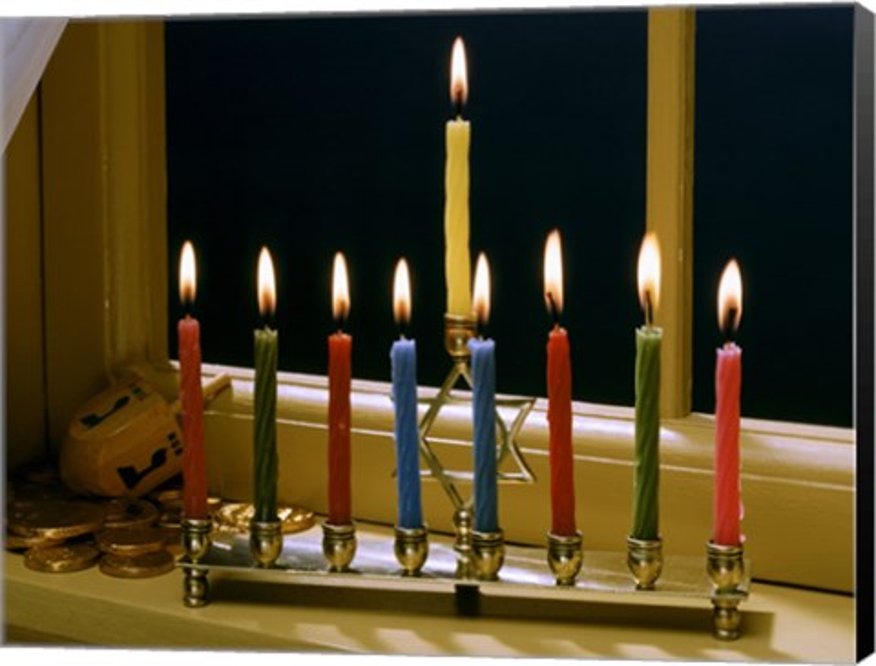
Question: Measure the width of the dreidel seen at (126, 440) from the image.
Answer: 48 millimetres.

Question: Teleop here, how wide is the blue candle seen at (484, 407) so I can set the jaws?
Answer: 8 millimetres.

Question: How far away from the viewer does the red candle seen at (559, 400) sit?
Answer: 863 millimetres.

